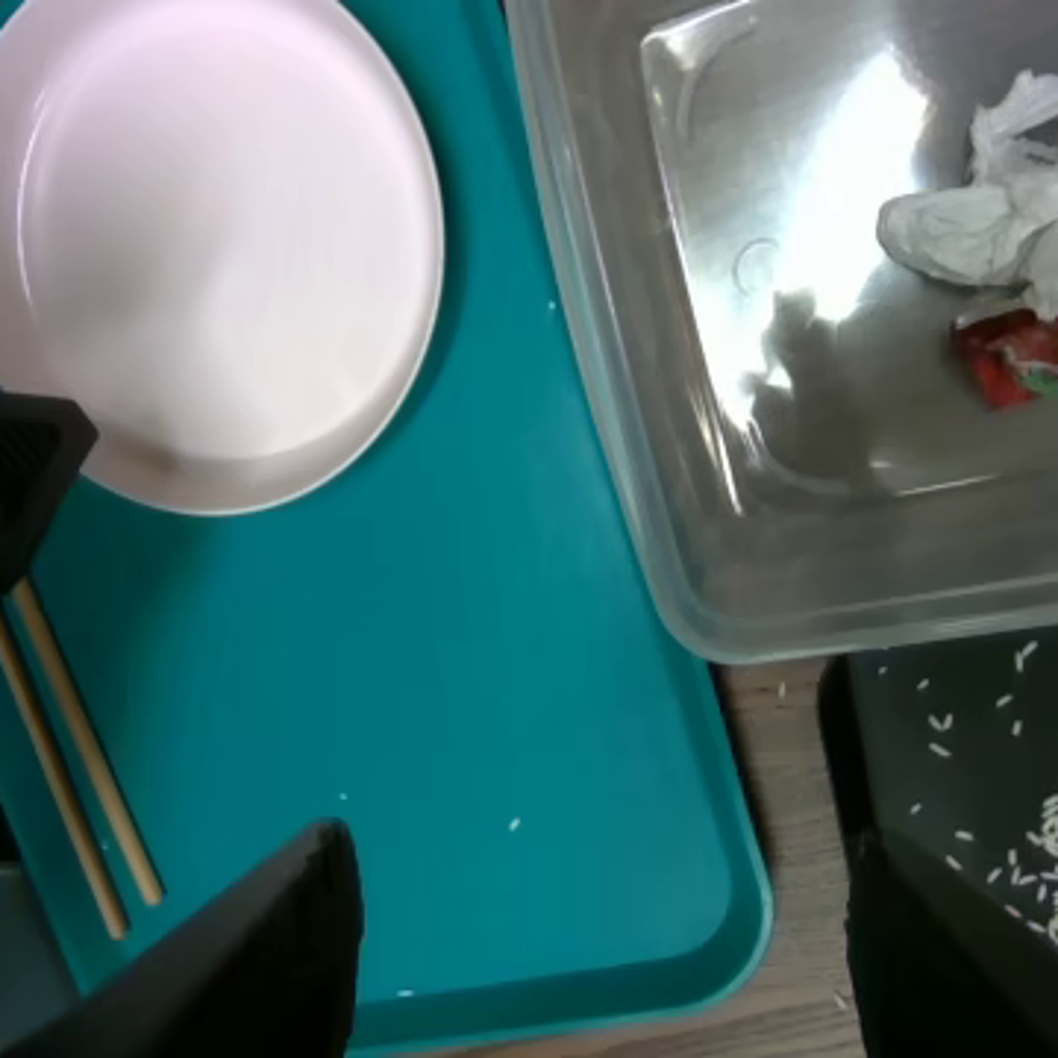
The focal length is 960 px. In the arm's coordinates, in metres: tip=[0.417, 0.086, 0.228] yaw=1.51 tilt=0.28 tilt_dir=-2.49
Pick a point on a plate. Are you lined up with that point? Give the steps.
Plate: at (201, 216)
Spot straight below the gripper: (733, 489)
Error right in the image ~ -0.187 m
Error up in the image ~ 0.089 m
Image right, in the arm's axes = (cos(yaw), sin(yaw)) = (cos(1.51), sin(1.51)) = (0.061, 0.998)
Image up, in the arm's axes = (-sin(yaw), cos(yaw)) = (-0.998, 0.061)
Move = error right * image right + error up * image up = -0.187 * (0.061, 0.998) + 0.089 * (-0.998, 0.061) = (-0.100, -0.181) m
Goal = tip + move = (0.417, 0.086) + (-0.100, -0.181) = (0.317, -0.095) m
Length of the move = sqrt((-0.100)**2 + (-0.181)**2) = 0.207 m
Lined up (within 0.02 m)? 0.207 >= 0.02, so no
